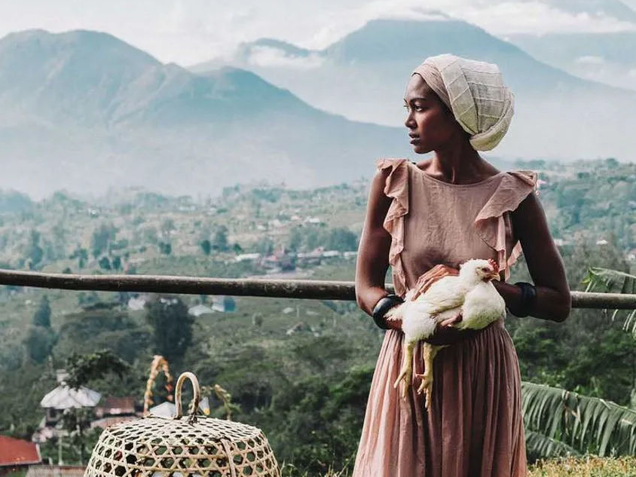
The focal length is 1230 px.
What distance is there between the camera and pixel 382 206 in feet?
11.4

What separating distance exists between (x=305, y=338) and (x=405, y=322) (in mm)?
36835

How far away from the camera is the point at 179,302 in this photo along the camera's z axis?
45.0 m

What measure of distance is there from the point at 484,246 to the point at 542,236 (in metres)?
0.18

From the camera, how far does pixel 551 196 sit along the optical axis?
2825 inches

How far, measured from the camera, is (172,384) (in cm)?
379

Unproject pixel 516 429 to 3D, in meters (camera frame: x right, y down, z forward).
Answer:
(0.56, 0.54, 3.46)

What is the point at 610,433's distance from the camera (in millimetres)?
8335

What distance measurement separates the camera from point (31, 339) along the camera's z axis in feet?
160

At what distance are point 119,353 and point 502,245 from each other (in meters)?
39.7

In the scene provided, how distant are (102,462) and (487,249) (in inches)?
48.4

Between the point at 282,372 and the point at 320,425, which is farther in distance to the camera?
the point at 282,372

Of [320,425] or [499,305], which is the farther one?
[320,425]

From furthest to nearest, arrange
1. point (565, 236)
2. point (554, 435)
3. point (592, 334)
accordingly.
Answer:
point (565, 236) → point (592, 334) → point (554, 435)

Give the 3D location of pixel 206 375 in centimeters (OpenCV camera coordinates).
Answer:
(-292, 366, 3438)

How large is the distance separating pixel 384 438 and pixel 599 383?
16.3m

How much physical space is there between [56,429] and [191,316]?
14.8 meters

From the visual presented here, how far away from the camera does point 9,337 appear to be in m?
52.4

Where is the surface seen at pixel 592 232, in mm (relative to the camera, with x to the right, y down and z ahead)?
(13350, -229, 59192)

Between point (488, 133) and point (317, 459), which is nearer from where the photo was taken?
point (488, 133)

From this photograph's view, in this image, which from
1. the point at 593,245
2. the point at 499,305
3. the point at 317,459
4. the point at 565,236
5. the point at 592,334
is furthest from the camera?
the point at 565,236

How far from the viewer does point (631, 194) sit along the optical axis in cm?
7023

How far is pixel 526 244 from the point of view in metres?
3.43
